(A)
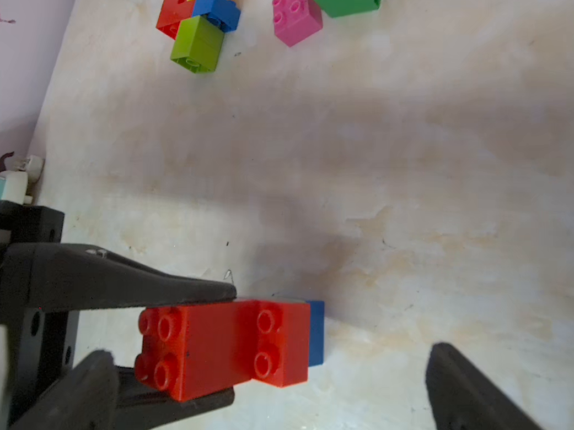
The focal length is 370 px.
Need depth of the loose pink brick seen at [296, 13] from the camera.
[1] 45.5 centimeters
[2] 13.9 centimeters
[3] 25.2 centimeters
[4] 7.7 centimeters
[3] 25.2 centimeters
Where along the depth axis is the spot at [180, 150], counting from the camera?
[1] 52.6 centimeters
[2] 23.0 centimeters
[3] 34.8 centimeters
[3] 34.8 centimeters
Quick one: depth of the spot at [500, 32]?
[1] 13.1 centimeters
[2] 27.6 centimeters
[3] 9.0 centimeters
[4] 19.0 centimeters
[4] 19.0 centimeters
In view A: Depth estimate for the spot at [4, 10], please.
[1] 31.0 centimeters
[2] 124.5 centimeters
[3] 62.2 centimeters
[3] 62.2 centimeters
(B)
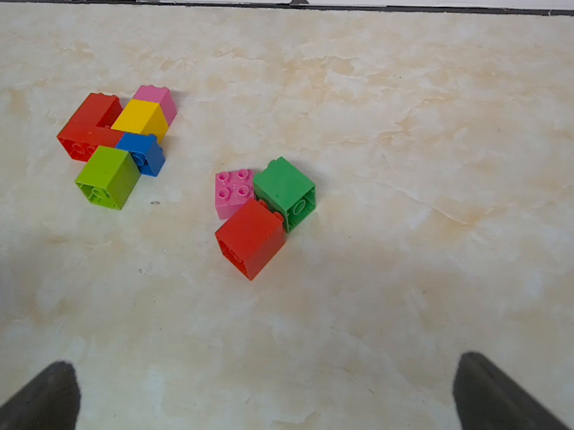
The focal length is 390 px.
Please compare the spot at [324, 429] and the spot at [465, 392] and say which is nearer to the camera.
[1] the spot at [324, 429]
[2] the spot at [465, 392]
[2] the spot at [465, 392]
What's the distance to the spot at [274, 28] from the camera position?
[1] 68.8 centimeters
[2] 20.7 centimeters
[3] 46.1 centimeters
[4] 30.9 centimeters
[3] 46.1 centimeters
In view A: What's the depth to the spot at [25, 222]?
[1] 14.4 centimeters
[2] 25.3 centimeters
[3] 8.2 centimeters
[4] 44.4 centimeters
[1] 14.4 centimeters
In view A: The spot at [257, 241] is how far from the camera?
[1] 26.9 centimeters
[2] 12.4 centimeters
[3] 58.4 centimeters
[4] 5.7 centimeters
[1] 26.9 centimeters
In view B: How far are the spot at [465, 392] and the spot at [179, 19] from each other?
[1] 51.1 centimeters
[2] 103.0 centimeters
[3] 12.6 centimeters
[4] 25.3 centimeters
[1] 51.1 centimeters
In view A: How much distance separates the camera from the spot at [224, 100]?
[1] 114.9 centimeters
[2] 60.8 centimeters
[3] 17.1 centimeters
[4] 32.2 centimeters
[4] 32.2 centimeters
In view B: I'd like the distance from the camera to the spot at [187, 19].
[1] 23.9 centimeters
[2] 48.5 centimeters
[2] 48.5 centimeters
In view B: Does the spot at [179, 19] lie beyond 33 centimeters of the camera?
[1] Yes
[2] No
[1] Yes
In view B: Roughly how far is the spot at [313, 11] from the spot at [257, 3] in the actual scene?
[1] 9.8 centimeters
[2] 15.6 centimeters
[1] 9.8 centimeters
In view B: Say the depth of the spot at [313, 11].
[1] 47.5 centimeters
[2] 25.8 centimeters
[1] 47.5 centimeters
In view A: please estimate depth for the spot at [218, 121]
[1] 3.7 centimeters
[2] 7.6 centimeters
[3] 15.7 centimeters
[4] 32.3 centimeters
[4] 32.3 centimeters
